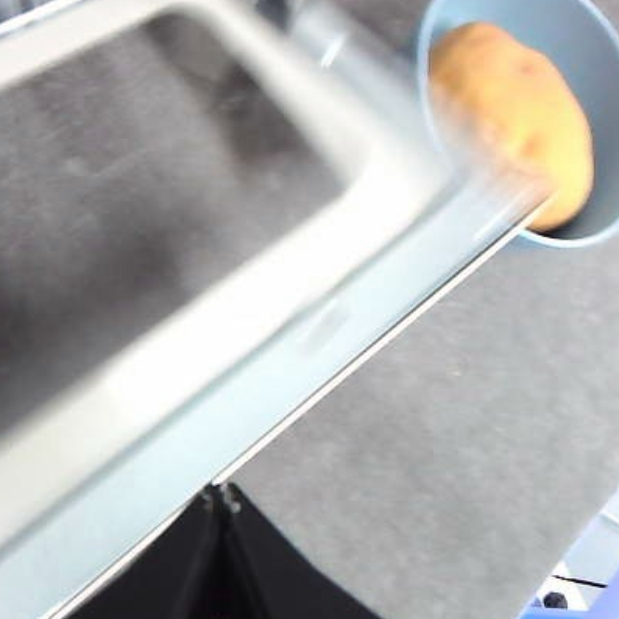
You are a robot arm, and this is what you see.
Q: Exercise: find the lateral displacement from the fingertips to the tan potato at pixel (526, 113).
A: Right: 11.8 cm.
Q: Determine if the blue bowl at pixel (554, 21) is positioned left of the end effector.
A: No.
Q: What distance along the pointing axis separates the jaws from the blue bowl at pixel (554, 21)?
A: Around 24.2 cm.
Q: How far ahead, along the approach direction, is the tan potato at pixel (526, 113) from the gripper fingers?
A: Around 18.9 cm.
